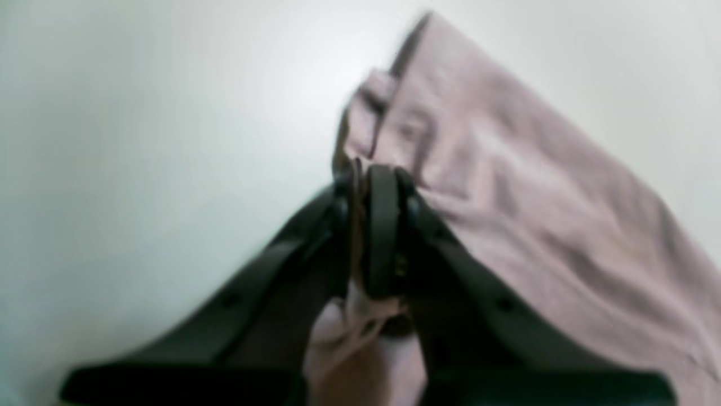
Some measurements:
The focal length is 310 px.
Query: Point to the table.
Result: (141,141)
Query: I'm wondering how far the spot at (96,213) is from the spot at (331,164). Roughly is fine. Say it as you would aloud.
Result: three inches
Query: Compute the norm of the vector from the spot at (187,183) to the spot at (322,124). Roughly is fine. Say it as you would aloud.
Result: two inches
